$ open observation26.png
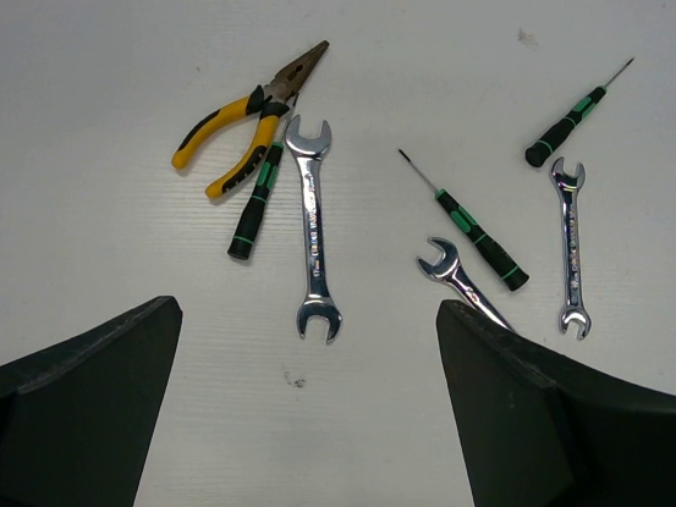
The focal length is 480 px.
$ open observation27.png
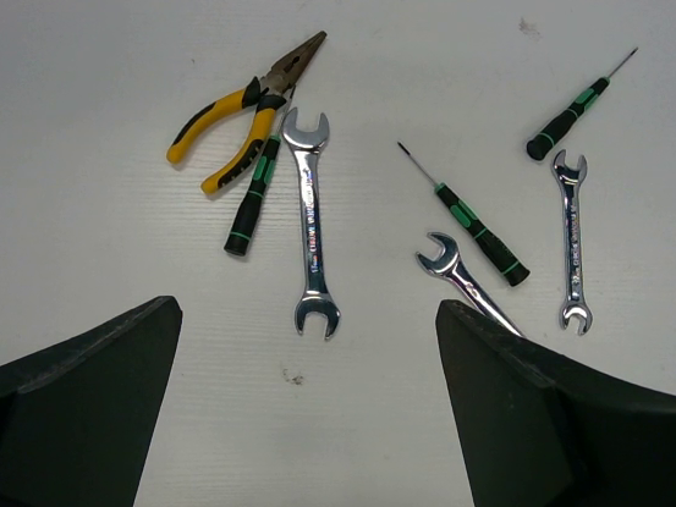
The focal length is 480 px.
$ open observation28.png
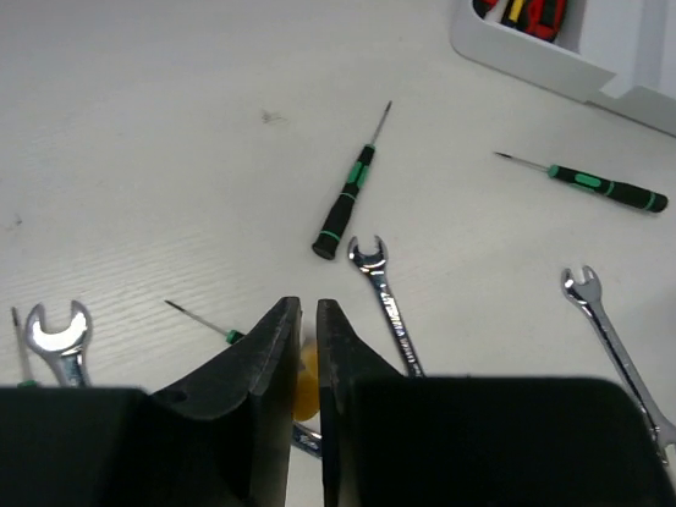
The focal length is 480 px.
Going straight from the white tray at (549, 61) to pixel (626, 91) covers 0.074 m.
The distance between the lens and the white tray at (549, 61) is 0.397 m.
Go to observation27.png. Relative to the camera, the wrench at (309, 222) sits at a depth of 0.368 m.
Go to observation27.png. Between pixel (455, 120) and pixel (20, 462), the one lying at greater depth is pixel (455, 120).
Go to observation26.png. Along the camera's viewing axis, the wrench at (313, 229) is 0.374 m out.
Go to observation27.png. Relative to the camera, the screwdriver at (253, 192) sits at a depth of 0.359 m.
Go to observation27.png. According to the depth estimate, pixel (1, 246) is 0.348 m from the camera.
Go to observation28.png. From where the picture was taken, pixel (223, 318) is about 0.320 m away.
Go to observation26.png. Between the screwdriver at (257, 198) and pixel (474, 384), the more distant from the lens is the screwdriver at (257, 198).
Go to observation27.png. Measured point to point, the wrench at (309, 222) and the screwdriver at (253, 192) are 0.048 m apart.
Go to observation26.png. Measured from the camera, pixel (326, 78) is 0.399 m away.
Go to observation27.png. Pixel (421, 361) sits 0.362 m from the camera.
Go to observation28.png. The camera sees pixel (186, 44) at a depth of 0.374 m.
